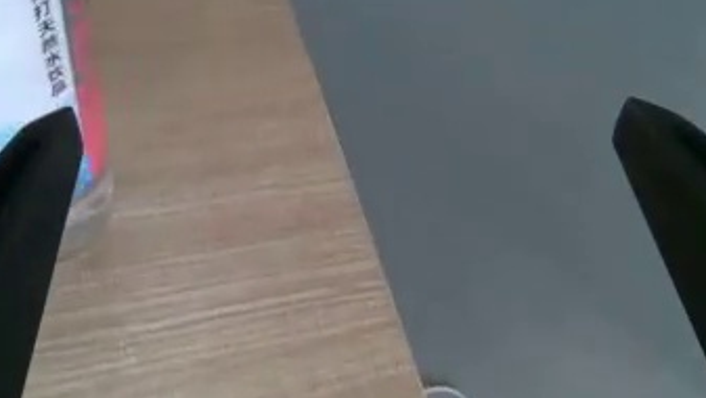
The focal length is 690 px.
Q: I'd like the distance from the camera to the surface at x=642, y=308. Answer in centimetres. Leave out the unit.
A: 123.1
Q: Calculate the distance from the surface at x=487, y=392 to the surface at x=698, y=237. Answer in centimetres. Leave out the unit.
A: 102.8
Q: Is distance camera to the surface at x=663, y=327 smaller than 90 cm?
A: No.
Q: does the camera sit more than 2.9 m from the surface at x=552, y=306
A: No.
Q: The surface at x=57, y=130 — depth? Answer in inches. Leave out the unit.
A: 4.1
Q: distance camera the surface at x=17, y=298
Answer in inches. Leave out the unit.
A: 3.5
